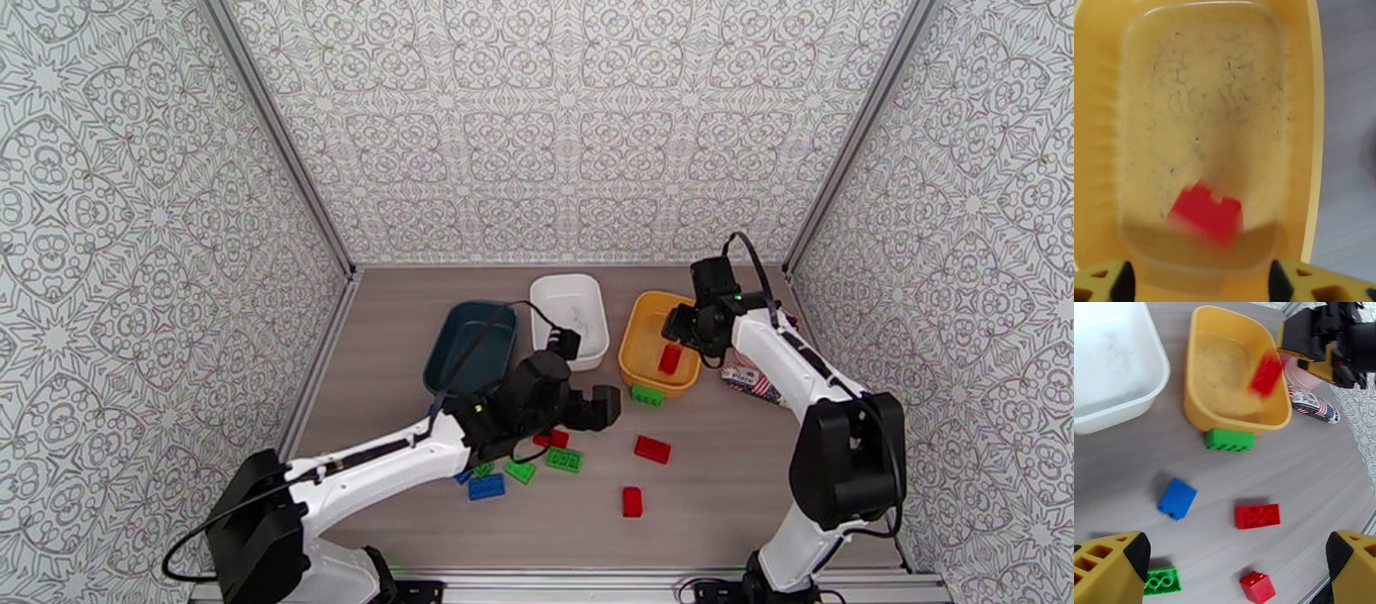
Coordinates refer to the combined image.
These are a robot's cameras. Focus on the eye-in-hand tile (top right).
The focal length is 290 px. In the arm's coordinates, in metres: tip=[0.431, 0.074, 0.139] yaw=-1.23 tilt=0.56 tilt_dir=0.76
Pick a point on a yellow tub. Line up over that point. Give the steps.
Yellow tub: pixel (1089, 126)
Where the gripper would land: (1251, 202)
Gap right in the image ≈ -0.112 m
Gap up in the image ≈ 0.057 m
Image right, in the arm's axes = (cos(yaw), sin(yaw)) = (cos(-1.23), sin(-1.23)) = (0.334, -0.942)
Image up, in the arm's axes = (-sin(yaw), cos(yaw)) = (0.942, 0.334)
Move = gap right × image right + gap up × image up = -0.112 × (0.334, -0.942) + 0.057 × (0.942, 0.334) = (0.016, 0.125) m
Goal = tip + move = (0.431, 0.074) + (0.016, 0.125) = (0.447, 0.199) m
Distance to move = √(0.016² + 0.125²) = 0.126 m
Lined up to begin with (within 0.02 m)? 0.126 ≥ 0.02, so no
